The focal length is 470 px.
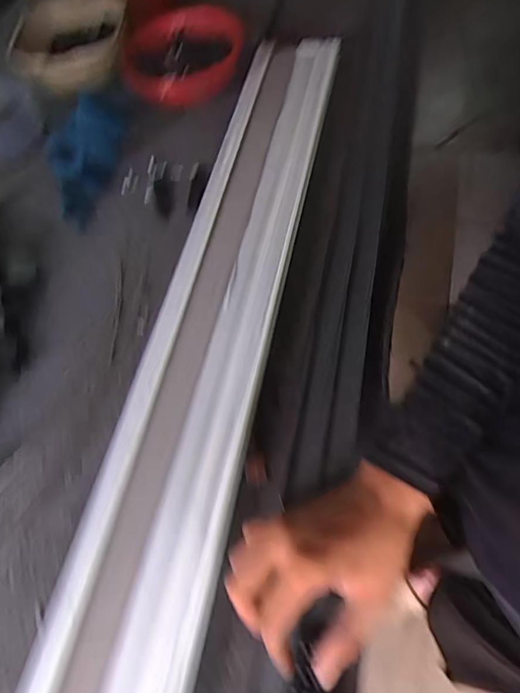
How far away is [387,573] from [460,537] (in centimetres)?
12.7

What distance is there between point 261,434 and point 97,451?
6.59 inches

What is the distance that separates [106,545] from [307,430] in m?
0.210

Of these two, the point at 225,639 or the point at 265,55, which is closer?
the point at 225,639

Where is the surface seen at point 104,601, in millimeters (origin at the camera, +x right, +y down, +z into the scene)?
(-129, 213, 392)

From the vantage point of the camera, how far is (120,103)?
0.679 meters

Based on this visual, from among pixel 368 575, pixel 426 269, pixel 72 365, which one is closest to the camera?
pixel 368 575

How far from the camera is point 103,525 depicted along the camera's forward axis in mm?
427

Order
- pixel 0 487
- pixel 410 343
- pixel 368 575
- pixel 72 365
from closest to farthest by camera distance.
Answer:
pixel 368 575 → pixel 0 487 → pixel 72 365 → pixel 410 343

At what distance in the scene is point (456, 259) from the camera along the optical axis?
1929 millimetres

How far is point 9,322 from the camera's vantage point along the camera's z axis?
1.837 ft

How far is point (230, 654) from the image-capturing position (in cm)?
39.4

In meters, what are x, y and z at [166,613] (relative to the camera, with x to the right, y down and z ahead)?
(-0.076, 0.216, 0.381)

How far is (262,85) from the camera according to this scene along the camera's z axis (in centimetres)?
73.1

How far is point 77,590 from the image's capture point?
40.4cm

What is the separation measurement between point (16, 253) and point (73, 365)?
173 millimetres

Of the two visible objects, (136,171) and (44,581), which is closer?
(44,581)

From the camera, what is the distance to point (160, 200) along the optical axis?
25.39 inches

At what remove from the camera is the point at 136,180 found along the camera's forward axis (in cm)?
66.4

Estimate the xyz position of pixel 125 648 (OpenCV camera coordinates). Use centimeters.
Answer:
(-10.7, 24.0, 37.4)

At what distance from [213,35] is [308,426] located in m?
0.690

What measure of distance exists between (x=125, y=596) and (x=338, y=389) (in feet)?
0.860

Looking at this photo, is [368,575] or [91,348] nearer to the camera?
[368,575]
